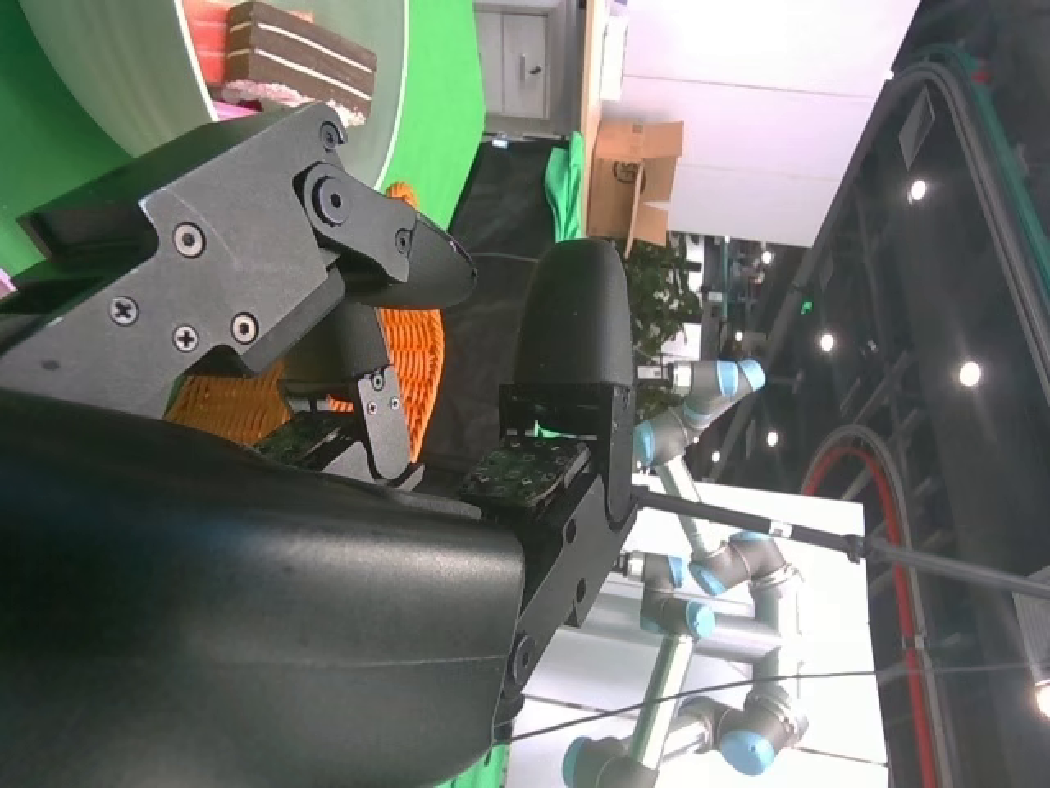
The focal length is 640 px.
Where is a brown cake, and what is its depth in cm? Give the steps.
Pixel: (289, 61)
Endpoints: (227, 47), (373, 78)
Size in the image = √((373 − 227)² + (78 − 47)²) = 149 px
Physical size ≈ 6.9 cm
Depth = focal length × physical size / size in the image = 640 × 6.9 / 149 = 29.6 cm
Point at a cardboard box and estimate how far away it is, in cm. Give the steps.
Pixel: (635, 155)
Endpoints: (623, 237), (642, 124)
Size in the image = √((642 − 623)² + (237 − 124)²) = 115 px
Physical size ≈ 46.4 cm
Depth = focal length × physical size / size in the image = 640 × 46.4 / 115 = 258.2 cm
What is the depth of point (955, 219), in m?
4.387
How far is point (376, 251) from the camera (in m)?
0.103
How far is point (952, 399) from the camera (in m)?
4.348
